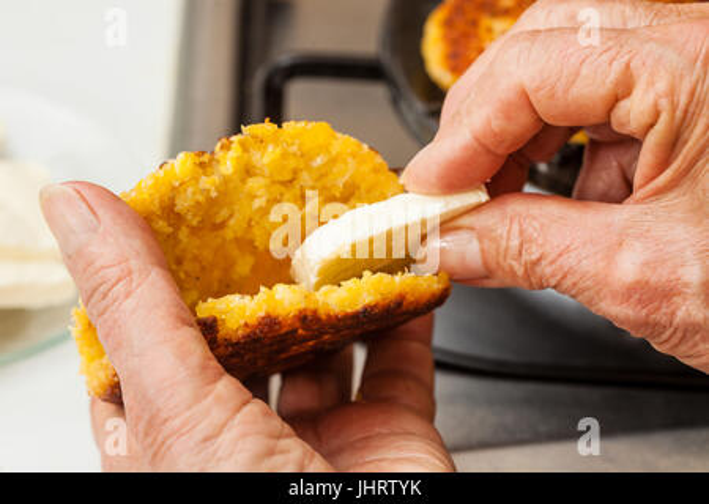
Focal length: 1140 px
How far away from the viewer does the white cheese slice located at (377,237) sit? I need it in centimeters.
About 30 cm.

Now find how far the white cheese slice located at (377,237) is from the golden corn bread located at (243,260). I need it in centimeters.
Around 4 cm, point to point.

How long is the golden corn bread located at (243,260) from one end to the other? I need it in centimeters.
It comes to about 9 cm.

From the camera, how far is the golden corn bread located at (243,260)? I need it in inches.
It's 12 in away.

